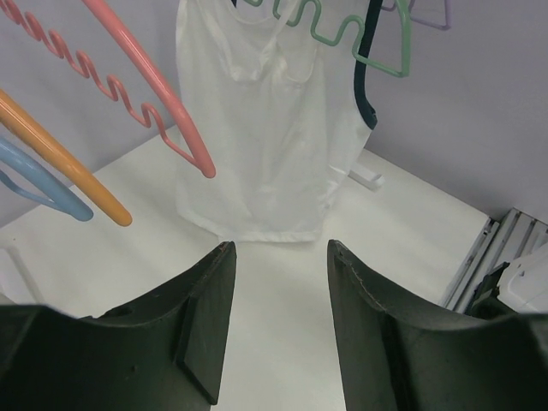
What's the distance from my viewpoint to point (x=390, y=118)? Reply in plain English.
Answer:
The scene depth at point (x=390, y=118) is 0.740m.
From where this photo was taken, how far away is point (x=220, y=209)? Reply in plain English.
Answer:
Measured from the camera, point (x=220, y=209) is 0.618m away.
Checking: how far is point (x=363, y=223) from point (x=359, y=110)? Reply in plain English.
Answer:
Taking depth into account, point (x=363, y=223) and point (x=359, y=110) are 0.249m apart.
